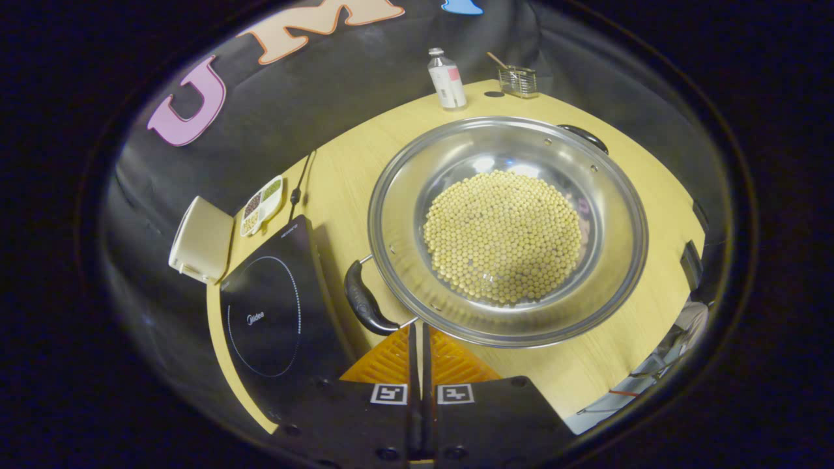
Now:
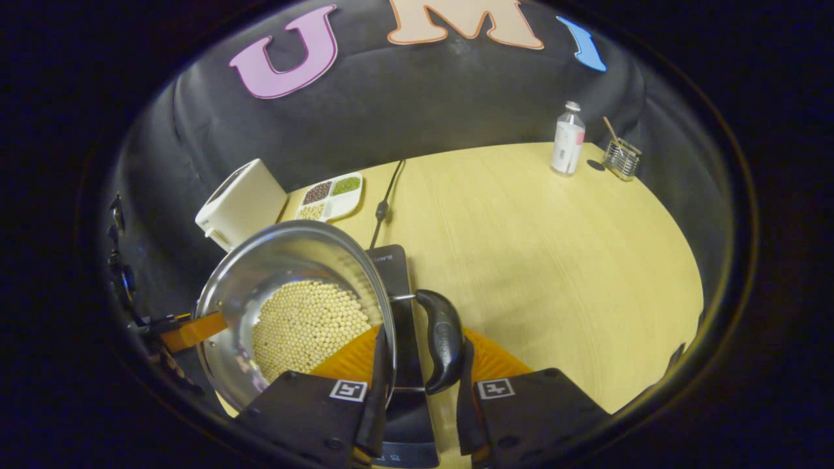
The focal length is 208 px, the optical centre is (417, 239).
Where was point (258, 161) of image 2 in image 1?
[198, 198]
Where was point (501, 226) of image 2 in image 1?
hidden
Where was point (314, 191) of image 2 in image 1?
[250, 204]
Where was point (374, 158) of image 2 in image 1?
[290, 159]
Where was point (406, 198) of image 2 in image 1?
[317, 180]
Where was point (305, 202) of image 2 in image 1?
[245, 216]
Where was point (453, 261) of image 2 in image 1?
[359, 215]
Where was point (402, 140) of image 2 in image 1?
[305, 135]
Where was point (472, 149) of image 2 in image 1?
[369, 120]
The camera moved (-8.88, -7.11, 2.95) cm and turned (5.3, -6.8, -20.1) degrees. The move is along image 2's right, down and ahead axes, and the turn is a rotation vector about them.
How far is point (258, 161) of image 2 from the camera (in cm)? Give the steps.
In image 1: (198, 198)
Lens distortion: too large to triangulate
Depth ~ 34.3 cm
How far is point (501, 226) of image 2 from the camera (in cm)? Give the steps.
In image 1: hidden, so can't triangulate
Depth ~ 31.6 cm
